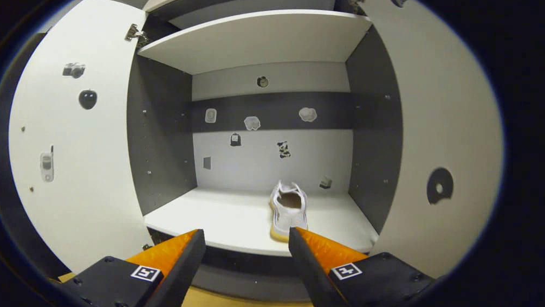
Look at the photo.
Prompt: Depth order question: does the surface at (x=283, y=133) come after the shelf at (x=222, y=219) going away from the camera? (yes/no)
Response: Yes

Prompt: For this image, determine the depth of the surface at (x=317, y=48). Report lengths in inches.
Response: 13.8 inches

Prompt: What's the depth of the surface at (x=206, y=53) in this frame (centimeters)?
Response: 35.1 centimeters

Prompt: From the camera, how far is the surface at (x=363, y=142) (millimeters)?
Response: 384 millimeters

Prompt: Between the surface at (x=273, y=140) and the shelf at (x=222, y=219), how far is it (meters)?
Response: 0.286 meters

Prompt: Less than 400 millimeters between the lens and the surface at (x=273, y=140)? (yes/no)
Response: No

